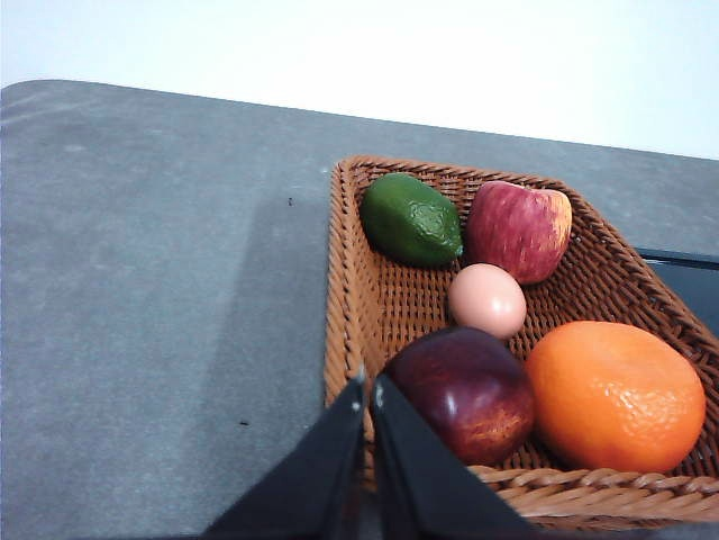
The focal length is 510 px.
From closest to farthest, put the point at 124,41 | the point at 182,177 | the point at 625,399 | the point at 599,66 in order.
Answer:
the point at 625,399 < the point at 182,177 < the point at 124,41 < the point at 599,66

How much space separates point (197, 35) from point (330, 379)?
591mm

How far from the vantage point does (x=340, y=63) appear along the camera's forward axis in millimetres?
673

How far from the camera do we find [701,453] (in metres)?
0.233

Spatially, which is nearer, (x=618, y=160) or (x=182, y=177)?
(x=182, y=177)

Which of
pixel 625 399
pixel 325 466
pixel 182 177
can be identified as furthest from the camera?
pixel 182 177

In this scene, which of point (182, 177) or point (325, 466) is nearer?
point (325, 466)

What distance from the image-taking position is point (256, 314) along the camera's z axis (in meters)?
0.325

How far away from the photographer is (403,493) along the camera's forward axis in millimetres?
78

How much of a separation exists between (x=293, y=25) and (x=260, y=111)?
0.114 meters

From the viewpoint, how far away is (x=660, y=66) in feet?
2.299

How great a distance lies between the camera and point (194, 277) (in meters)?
0.348

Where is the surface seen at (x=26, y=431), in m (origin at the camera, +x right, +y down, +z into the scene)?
(-0.159, 0.074, 0.233)

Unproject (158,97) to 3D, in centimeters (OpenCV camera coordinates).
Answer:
(-27.4, -21.9, 65.4)

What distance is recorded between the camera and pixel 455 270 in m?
0.383

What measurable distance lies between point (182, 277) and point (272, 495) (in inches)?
11.57

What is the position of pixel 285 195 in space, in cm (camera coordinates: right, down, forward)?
(-8.2, -6.9, 47.4)

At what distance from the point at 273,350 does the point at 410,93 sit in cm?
50.5

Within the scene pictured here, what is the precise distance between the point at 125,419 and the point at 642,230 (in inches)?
19.59

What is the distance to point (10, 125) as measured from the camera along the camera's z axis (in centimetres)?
51.1

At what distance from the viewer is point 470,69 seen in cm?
68.8

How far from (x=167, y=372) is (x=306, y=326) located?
85mm

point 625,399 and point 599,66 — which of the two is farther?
point 599,66
